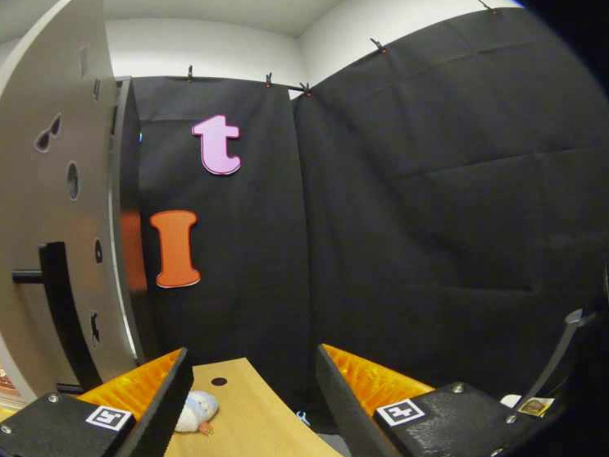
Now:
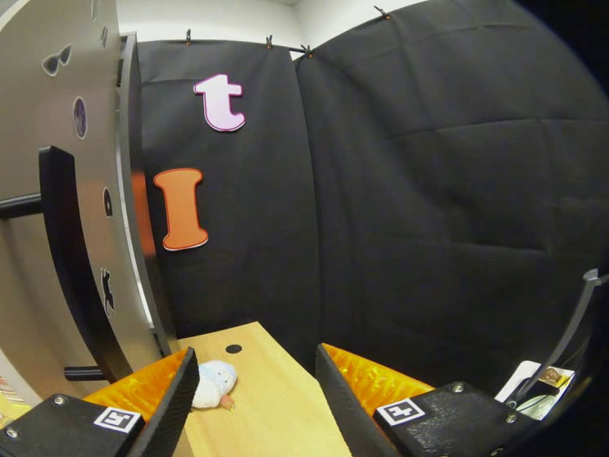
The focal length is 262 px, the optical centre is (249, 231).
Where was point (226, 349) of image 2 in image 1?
[212, 381]
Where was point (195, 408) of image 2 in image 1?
[176, 430]
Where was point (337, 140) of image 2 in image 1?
[330, 183]
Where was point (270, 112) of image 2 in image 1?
[266, 155]
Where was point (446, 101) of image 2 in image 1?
[436, 142]
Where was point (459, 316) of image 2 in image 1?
[444, 358]
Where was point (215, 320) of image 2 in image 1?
[204, 354]
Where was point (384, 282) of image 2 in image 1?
[371, 325]
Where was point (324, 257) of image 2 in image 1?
[315, 298]
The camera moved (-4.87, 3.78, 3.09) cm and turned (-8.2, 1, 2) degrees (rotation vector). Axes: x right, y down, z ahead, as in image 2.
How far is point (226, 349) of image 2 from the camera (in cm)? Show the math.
Same point in image 1: (212, 381)
Lens distortion: too large to triangulate
Depth ≈ 83.4 cm
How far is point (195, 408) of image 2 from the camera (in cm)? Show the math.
Same point in image 1: (176, 430)
Lens distortion: too large to triangulate
Depth ≈ 52.0 cm
